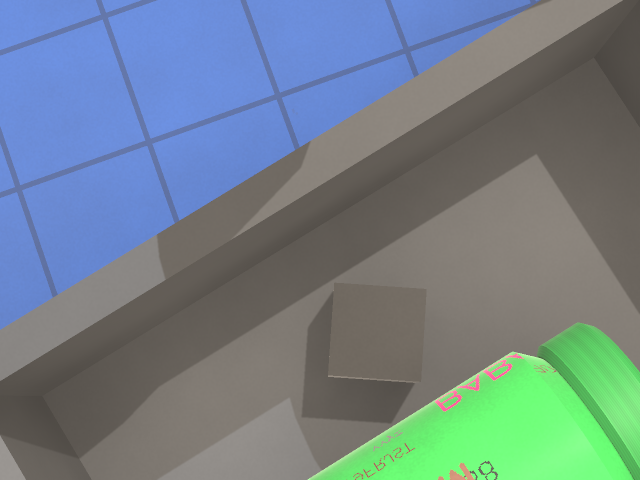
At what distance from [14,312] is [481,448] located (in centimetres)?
14.1

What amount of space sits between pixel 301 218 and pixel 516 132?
76mm

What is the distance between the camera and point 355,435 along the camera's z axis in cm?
38.0

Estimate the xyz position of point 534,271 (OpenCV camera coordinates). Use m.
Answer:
(0.059, 0.009, 0.384)

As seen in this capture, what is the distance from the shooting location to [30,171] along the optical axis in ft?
1.284

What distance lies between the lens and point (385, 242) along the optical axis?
38.6 cm

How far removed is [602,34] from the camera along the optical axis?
355 millimetres

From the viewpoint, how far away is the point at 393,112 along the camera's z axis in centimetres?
31.7

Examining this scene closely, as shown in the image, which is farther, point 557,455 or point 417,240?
point 417,240

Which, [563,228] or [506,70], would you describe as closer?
[506,70]

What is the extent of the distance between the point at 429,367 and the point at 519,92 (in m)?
0.079

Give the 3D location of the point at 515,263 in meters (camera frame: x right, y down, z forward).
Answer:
(0.054, 0.007, 0.385)

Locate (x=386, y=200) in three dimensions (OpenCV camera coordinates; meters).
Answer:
(0.019, -0.011, 0.387)

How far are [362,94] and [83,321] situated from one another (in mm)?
120

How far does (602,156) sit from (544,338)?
0.054m

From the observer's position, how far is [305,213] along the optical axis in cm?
34.5

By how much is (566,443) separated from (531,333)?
0.067m

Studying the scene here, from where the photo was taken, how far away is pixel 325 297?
384mm

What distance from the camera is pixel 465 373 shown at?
381 millimetres

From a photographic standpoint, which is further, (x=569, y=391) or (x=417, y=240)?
(x=417, y=240)

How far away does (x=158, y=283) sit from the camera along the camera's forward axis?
31.2 cm
